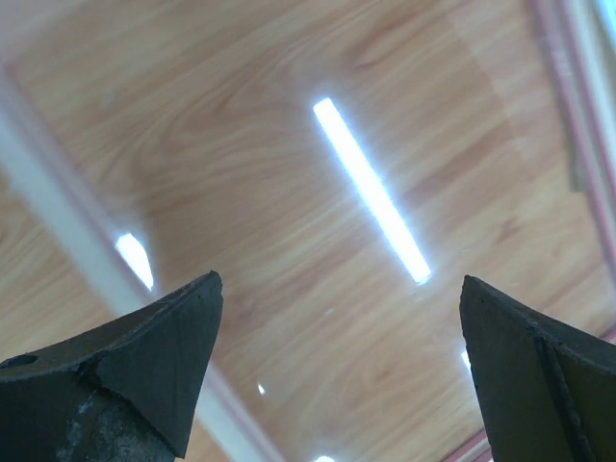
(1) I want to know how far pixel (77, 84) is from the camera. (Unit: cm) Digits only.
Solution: 21.7
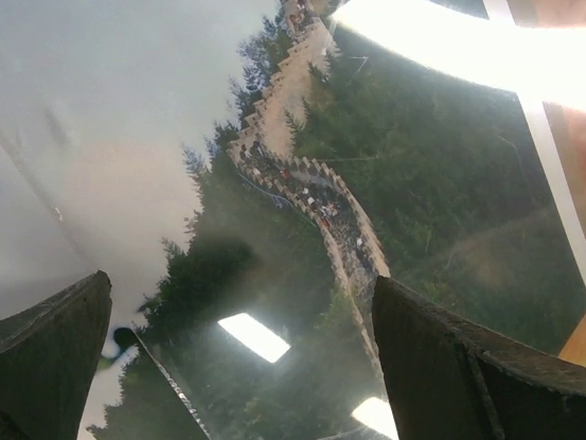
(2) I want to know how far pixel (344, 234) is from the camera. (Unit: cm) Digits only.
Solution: 20.5
